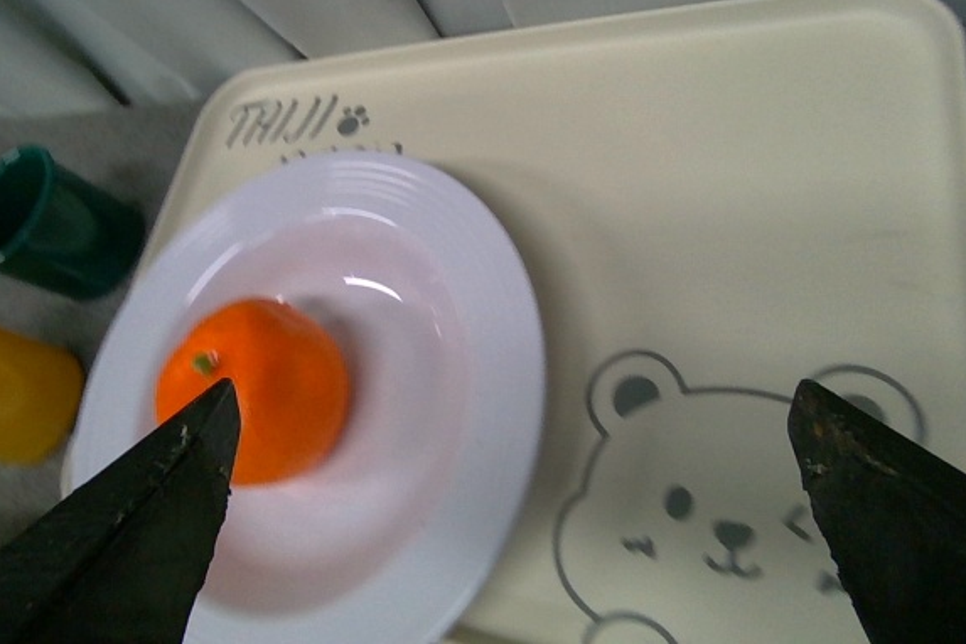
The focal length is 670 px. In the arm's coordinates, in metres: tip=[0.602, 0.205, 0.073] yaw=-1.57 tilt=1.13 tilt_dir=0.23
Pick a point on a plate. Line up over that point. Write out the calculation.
Plate: at (370, 547)
Where the gripper would land: (663, 544)
Gap right in the image ~ -0.109 m
Gap up in the image ~ 0.003 m
Image right, in the arm's axes = (cos(yaw), sin(yaw)) = (cos(-1.57), sin(-1.57)) = (0.001, -1.000)
Image up, in the arm's axes = (-sin(yaw), cos(yaw)) = (1.000, 0.001)
Move = gap right * image right + gap up * image up = -0.109 * (0.001, -1.000) + 0.003 * (1.000, 0.001) = (0.003, 0.109) m
New position = tip + move = (0.602, 0.205) + (0.003, 0.109) = (0.605, 0.314) m
Distance to move = sqrt(0.003**2 + 0.109**2) = 0.109 m
Lined up already (within 0.02 m)? 0.109 >= 0.02, so no
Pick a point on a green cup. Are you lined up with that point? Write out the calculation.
Green cup: at (36, 223)
Where the gripper would land: (663, 544)
Gap right in the image ~ -0.291 m
Gap up in the image ~ 0.162 m
Image right, in the arm's axes = (cos(yaw), sin(yaw)) = (cos(-1.57), sin(-1.57)) = (0.001, -1.000)
Image up, in the arm's axes = (-sin(yaw), cos(yaw)) = (1.000, 0.001)
Move = gap right * image right + gap up * image up = -0.291 * (0.001, -1.000) + 0.162 * (1.000, 0.001) = (0.162, 0.291) m
New position = tip + move = (0.602, 0.205) + (0.162, 0.291) = (0.764, 0.496) m
Distance to move = sqrt(0.162**2 + 0.291**2) = 0.333 m
Lined up (within 0.02 m)? 0.333 >= 0.02, so no
